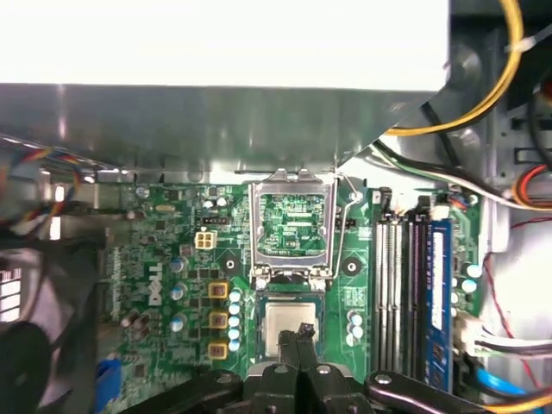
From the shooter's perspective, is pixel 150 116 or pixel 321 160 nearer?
pixel 150 116

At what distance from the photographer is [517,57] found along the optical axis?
0.149 metres

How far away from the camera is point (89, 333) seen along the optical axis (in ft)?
0.525

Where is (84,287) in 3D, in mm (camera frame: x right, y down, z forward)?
(-87, 35, 154)

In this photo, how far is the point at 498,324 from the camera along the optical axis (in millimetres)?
217

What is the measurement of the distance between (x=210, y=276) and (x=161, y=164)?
2.90 inches

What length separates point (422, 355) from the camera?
0.204 meters

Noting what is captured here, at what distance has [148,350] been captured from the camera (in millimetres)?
211

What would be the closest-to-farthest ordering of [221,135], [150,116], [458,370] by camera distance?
1. [150,116]
2. [221,135]
3. [458,370]

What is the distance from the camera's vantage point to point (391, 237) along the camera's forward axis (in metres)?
0.209

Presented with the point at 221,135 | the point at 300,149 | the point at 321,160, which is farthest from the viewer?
the point at 321,160

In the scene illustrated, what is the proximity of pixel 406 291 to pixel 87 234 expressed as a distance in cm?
18.5

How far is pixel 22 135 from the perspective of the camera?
12.4cm

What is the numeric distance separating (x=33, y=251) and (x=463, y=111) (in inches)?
9.80

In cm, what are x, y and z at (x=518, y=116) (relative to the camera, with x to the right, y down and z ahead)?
(15.5, -6.1, 21.5)

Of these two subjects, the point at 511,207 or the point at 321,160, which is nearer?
the point at 321,160

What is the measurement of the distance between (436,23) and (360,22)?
16mm

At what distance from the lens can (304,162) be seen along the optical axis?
0.568 feet

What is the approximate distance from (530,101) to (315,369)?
0.162m

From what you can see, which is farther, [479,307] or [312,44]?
[479,307]

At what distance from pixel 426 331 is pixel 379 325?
0.027 m

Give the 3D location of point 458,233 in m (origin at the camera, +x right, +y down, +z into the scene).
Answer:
(0.114, 0.013, 0.212)

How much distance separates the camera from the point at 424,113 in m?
0.223
